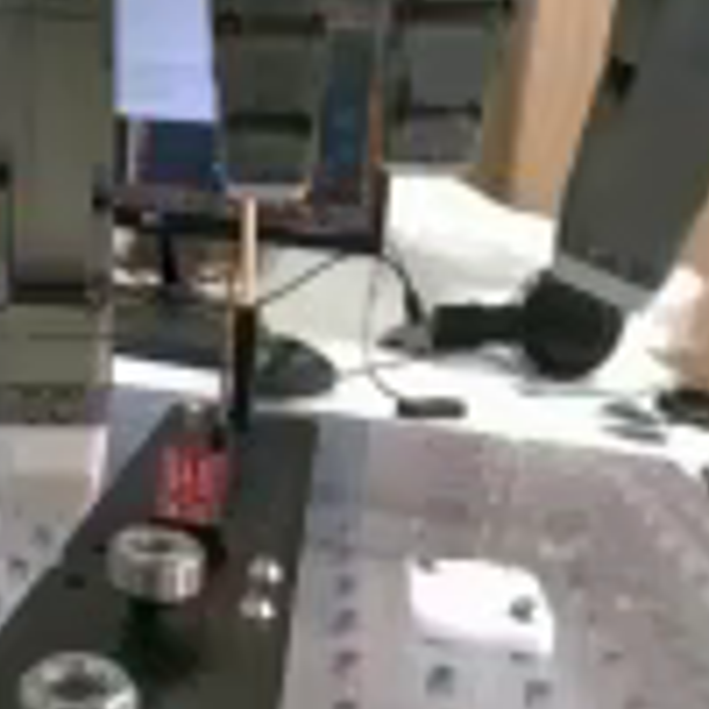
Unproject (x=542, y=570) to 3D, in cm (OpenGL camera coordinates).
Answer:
(6.1, -5.4, -32.7)

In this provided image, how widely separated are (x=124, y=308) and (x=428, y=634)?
2.719 feet

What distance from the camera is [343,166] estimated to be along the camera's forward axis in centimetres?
110.7

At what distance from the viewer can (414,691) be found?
237 mm

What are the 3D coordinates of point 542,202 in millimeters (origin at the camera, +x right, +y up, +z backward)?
(450, 274, -2524)

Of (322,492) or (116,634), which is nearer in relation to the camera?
(116,634)

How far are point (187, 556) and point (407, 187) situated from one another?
97.7cm

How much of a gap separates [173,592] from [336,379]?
2.240ft

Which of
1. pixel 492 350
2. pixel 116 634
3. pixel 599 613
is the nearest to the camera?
pixel 116 634

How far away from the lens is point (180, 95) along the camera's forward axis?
1.127 metres

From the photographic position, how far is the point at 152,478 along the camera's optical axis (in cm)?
32.6

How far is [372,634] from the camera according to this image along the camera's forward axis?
261mm

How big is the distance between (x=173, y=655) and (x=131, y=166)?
0.967 metres

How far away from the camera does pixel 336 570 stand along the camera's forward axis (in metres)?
0.299

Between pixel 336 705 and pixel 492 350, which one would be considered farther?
pixel 492 350

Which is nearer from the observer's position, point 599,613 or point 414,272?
point 599,613

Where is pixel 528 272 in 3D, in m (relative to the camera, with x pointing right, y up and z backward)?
(0.195, 0.067, -1.177)

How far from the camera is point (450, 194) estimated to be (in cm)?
118.5

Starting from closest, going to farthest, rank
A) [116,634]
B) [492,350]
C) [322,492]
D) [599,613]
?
[116,634], [599,613], [322,492], [492,350]

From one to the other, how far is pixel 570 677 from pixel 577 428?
24.89 inches

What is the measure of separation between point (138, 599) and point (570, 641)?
12.1 cm

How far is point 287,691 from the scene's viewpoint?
22.7cm

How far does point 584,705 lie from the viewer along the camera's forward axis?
0.244m
